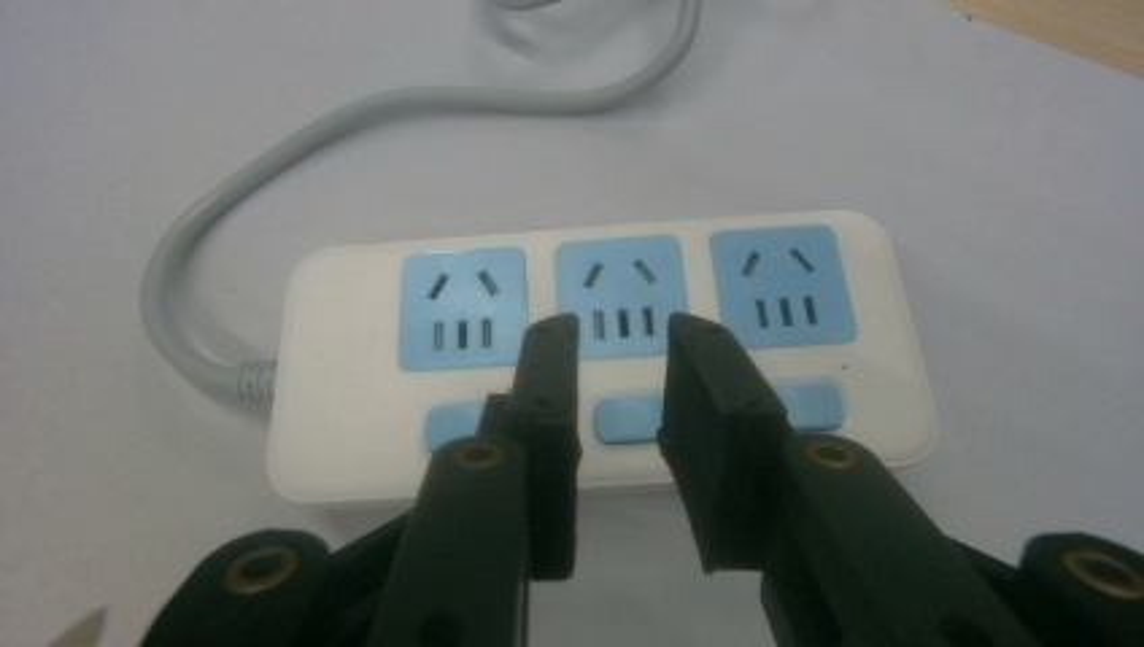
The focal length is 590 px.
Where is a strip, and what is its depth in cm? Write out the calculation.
Location: (864, 392)
Edges: (586, 230), (605, 486)
Size in the image = sqrt((605 - 586)^2 + (486 - 230)^2) = 257 px
Real size: about 6.8 cm
Depth = focal length * real size / size in the image = 590 * 6.8 / 257 = 15.6 cm
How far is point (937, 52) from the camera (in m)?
0.217
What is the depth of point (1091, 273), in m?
0.184
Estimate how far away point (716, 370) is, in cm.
8.1
